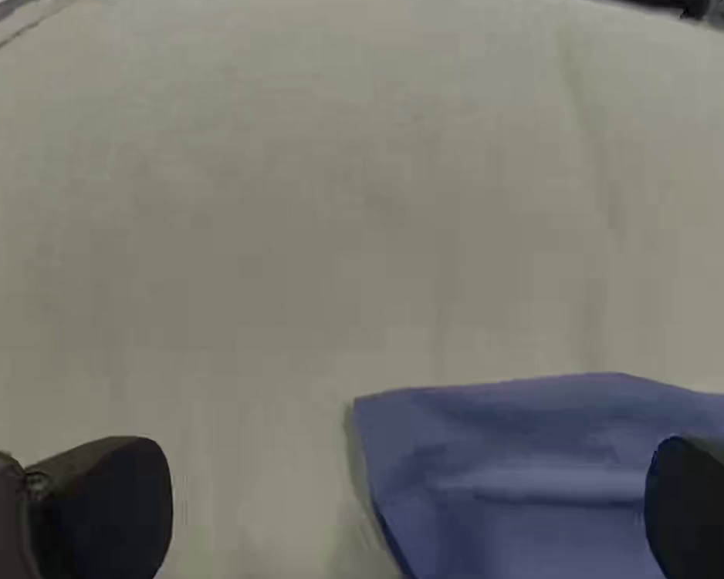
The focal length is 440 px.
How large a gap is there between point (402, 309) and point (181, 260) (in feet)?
0.35

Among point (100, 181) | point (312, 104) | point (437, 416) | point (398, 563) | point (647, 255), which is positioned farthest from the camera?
point (312, 104)

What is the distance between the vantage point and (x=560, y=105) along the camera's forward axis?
0.28m

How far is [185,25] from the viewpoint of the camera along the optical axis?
1.187ft

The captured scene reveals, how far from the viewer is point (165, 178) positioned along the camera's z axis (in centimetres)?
23.3

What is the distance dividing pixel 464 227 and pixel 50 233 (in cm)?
22.9

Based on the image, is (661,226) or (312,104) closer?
(661,226)

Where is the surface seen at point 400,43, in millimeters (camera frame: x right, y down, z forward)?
(29, -207, 329)

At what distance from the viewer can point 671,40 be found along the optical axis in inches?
15.61

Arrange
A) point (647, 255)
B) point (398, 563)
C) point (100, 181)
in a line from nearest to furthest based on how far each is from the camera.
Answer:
1. point (398, 563)
2. point (647, 255)
3. point (100, 181)

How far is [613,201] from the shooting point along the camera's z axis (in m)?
0.22

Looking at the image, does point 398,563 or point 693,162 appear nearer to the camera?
point 398,563

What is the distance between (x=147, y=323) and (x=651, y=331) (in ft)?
0.75

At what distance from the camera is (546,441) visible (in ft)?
0.48

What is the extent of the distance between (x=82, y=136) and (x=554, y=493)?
342 millimetres

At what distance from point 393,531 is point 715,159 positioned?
0.34m

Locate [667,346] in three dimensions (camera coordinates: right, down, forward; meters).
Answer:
(0.140, 0.031, 0.171)

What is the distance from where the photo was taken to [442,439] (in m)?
0.15

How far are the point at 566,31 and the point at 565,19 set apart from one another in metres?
0.04

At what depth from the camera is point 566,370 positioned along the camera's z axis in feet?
0.55

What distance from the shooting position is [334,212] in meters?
0.22

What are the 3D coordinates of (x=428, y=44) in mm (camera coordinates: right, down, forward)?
(54, -207, 329)

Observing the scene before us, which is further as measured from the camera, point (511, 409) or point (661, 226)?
point (661, 226)
